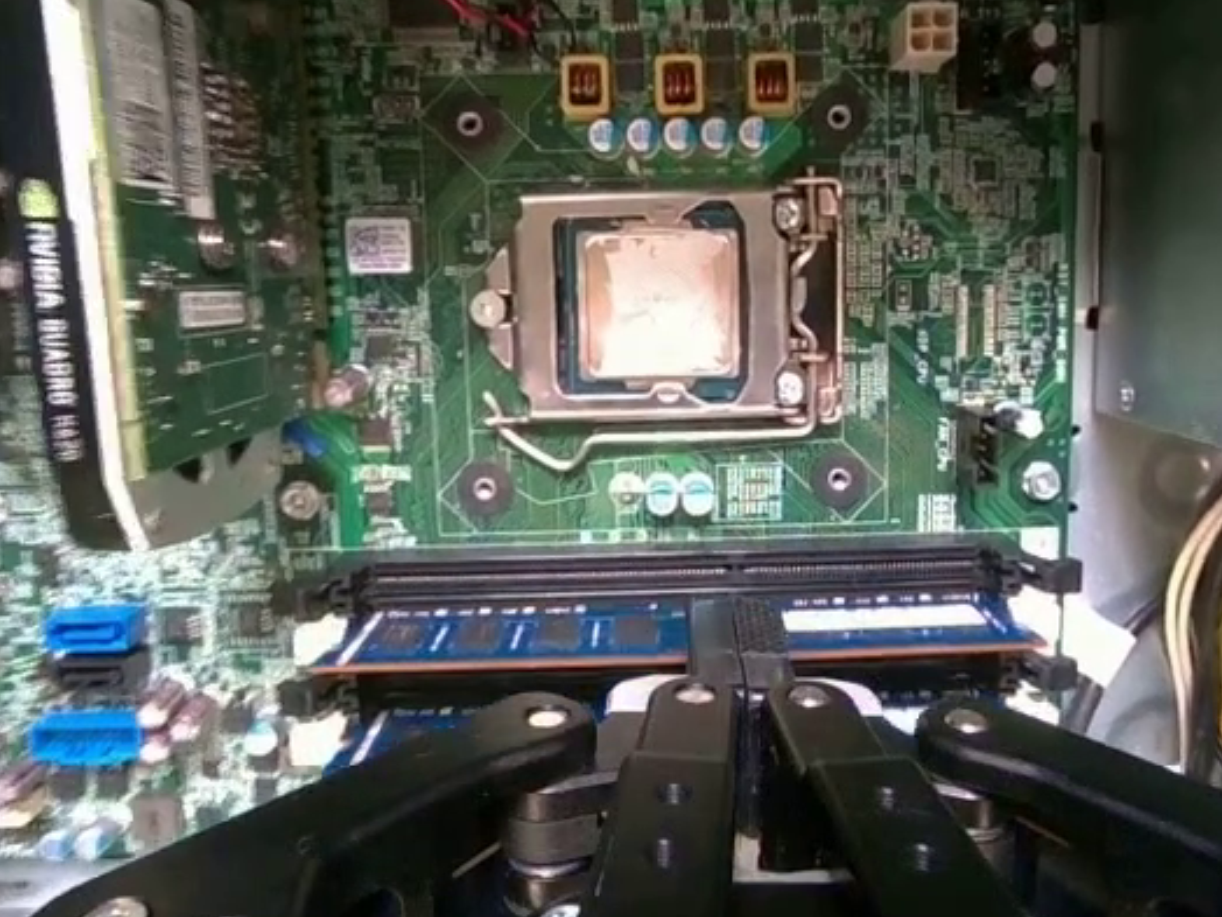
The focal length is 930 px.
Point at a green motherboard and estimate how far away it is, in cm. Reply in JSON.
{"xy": [665, 234], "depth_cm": 18.6}
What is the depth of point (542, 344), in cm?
18.8
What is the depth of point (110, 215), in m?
0.118
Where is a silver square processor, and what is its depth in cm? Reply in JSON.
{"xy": [661, 285], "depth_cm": 18.7}
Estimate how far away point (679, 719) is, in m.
0.113
